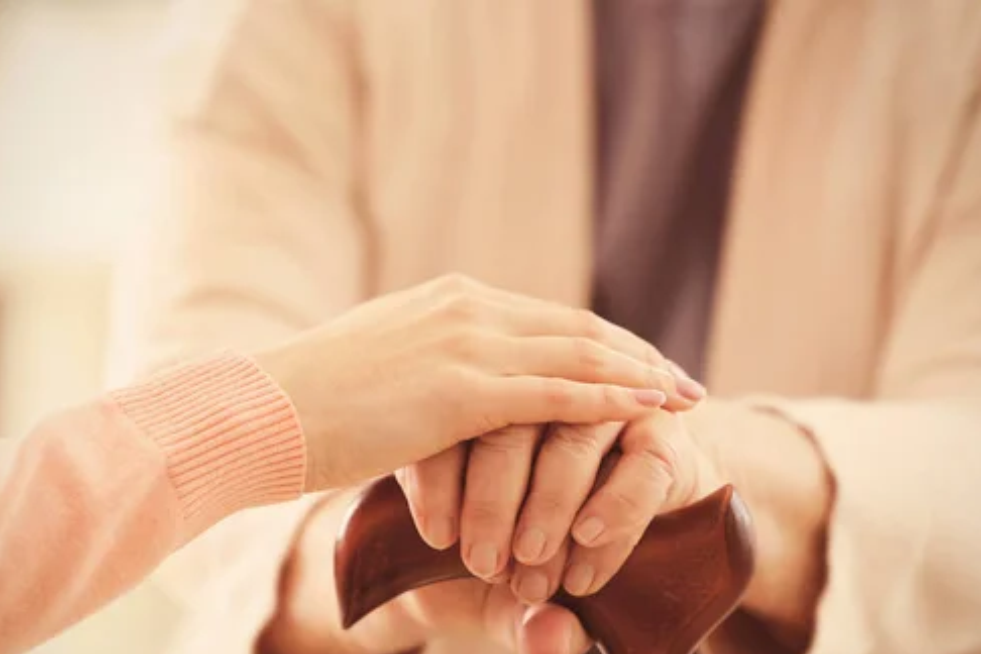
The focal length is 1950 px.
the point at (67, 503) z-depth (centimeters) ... 61.7
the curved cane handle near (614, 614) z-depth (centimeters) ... 64.7
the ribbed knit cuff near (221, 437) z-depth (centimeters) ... 62.9
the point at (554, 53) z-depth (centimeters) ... 79.3
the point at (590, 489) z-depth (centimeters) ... 64.5
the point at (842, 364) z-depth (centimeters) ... 78.1
